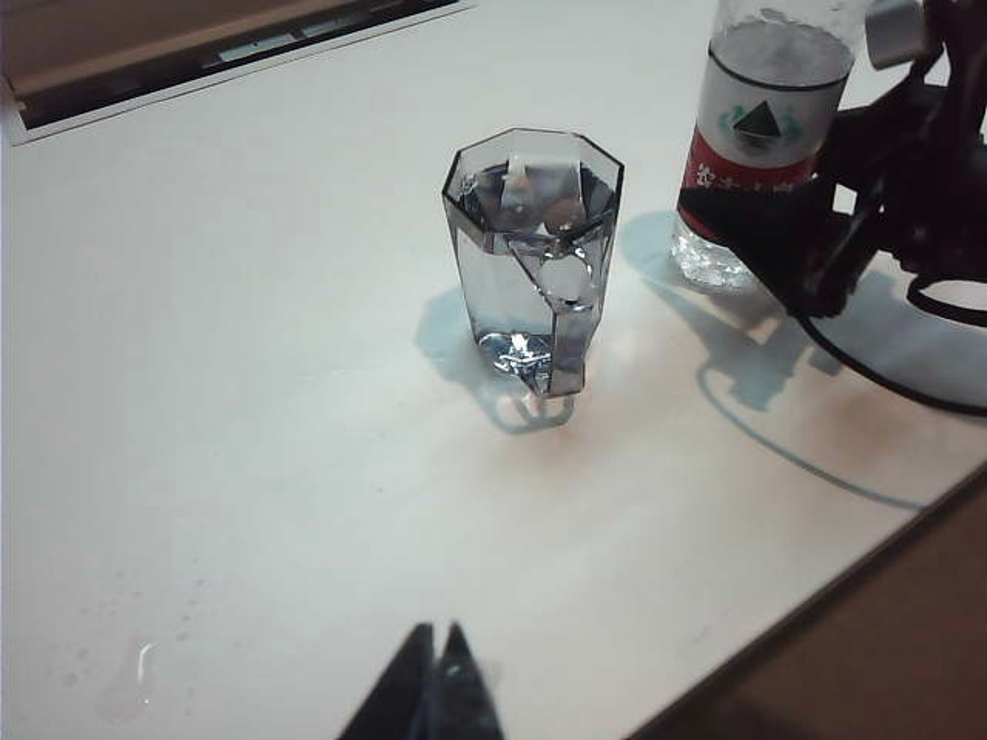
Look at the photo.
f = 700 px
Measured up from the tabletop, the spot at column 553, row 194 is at 8 centimetres.
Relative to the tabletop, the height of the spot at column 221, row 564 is 0 centimetres.
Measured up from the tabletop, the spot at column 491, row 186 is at 9 centimetres.
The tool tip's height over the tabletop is 19 centimetres.
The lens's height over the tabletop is 29 centimetres.
